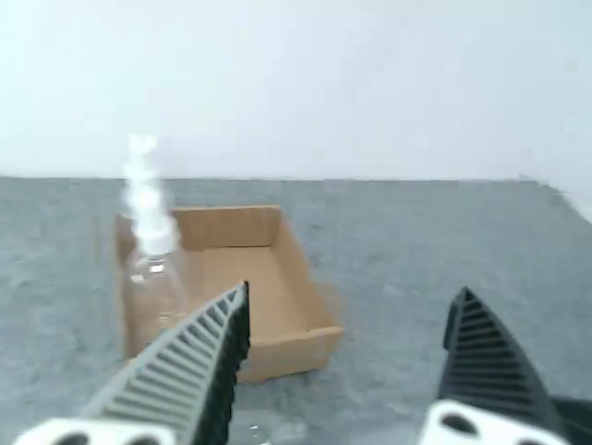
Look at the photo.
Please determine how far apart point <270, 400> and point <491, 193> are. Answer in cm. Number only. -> 53.4
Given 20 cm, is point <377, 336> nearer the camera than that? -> no
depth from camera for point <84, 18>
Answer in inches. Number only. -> 15.4
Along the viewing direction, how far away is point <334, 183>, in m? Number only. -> 0.612
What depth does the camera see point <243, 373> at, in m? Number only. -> 0.324
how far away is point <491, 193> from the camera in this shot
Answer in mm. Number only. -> 697
